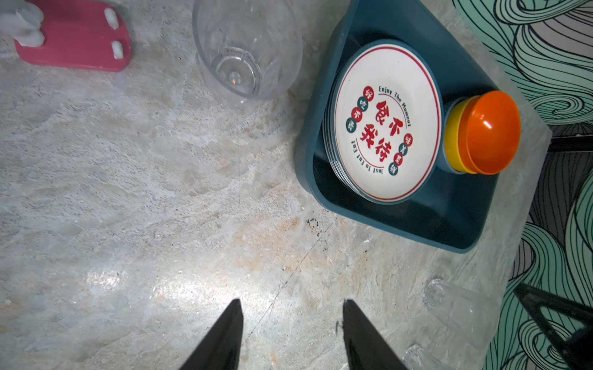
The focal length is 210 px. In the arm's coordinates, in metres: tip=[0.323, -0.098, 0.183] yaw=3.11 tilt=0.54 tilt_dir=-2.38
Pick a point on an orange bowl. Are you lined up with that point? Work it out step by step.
Orange bowl: pixel (491, 120)
Where the gripper would land: (234, 222)
Error right in the picture ≈ 0.386 m
Error up in the picture ≈ 0.132 m
Picture right, in the arm's axes = (cos(yaw), sin(yaw)) = (cos(3.11), sin(3.11)) = (-1.000, 0.032)
Picture up, in the arm's axes = (-sin(yaw), cos(yaw)) = (-0.032, -1.000)
Move = error right × picture right + error up × picture up = 0.386 × (-1.000, 0.032) + 0.132 × (-0.032, -1.000) = (-0.390, -0.120) m
New position = tip + move = (0.323, -0.098) + (-0.390, -0.120) = (-0.067, -0.218) m
Length of the move = √((-0.390)² + (-0.120)²) = 0.408 m
Lined up (within 0.02 m)? 0.408 ≥ 0.02, so no
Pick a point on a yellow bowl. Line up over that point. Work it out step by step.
Yellow bowl: pixel (452, 129)
Where the gripper would land: (234, 222)
Error right in the picture ≈ 0.309 m
Error up in the picture ≈ 0.116 m
Picture right, in the arm's axes = (cos(yaw), sin(yaw)) = (cos(3.11), sin(3.11)) = (-1.000, 0.032)
Picture up, in the arm's axes = (-sin(yaw), cos(yaw)) = (-0.032, -1.000)
Move = error right × picture right + error up × picture up = 0.309 × (-1.000, 0.032) + 0.116 × (-0.032, -1.000) = (-0.313, -0.106) m
New position = tip + move = (0.323, -0.098) + (-0.313, -0.106) = (0.010, -0.204) m
Length of the move = √((-0.313)² + (-0.106)²) = 0.330 m
Lined up before the move (within 0.02 m)? 0.330 ≥ 0.02, so no
